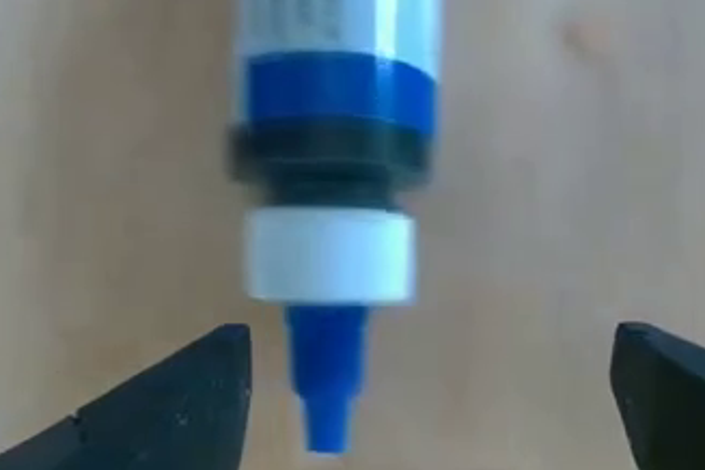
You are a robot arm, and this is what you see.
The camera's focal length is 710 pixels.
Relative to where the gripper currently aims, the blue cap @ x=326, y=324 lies 1.9 cm to the left and 0.7 cm up.
